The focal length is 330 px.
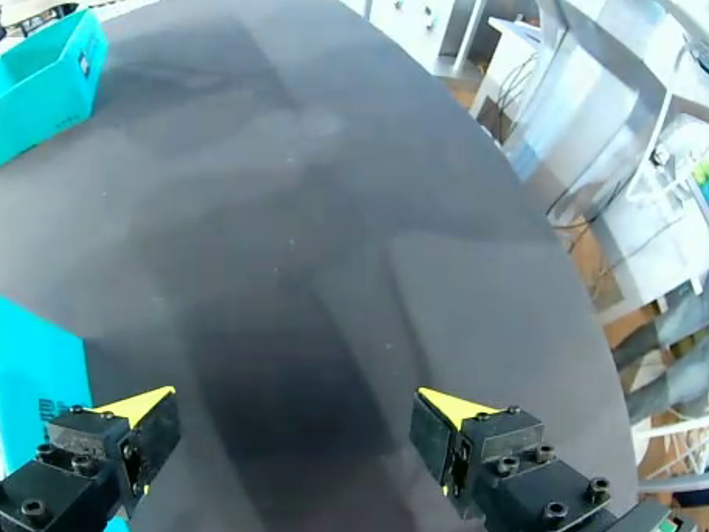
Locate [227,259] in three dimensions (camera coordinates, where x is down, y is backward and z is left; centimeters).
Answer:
(-0.7, -33.2, 13.5)

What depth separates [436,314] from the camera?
13.68 inches

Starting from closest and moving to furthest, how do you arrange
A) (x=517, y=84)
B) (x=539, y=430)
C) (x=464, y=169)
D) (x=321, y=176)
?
1. (x=539, y=430)
2. (x=321, y=176)
3. (x=464, y=169)
4. (x=517, y=84)

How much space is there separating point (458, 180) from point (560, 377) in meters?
0.298

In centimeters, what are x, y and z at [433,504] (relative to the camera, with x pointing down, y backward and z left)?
(23.6, -26.0, -9.1)

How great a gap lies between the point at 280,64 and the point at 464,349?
0.546 metres

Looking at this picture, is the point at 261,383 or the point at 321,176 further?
the point at 321,176

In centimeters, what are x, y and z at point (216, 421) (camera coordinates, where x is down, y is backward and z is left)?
(14.6, -26.2, 12.3)

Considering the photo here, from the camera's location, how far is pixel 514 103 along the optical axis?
3.460 ft

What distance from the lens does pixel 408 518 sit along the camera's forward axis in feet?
0.824

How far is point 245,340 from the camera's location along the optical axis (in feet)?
0.985

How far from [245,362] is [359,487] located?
0.165 metres

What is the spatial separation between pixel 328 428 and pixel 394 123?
1.395 ft

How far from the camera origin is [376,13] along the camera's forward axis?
2297 mm

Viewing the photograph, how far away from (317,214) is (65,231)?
0.338m

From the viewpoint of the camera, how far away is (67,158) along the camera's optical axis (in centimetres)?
35.3

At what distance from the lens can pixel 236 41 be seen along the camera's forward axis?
539 mm

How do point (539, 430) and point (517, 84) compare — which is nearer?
point (539, 430)

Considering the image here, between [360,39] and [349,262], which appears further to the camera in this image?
[360,39]

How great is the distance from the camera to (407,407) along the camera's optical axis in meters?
0.301

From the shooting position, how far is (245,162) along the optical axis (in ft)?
1.290

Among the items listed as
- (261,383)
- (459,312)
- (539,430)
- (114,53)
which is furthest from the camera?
(114,53)

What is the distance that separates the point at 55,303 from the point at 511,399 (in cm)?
54.4
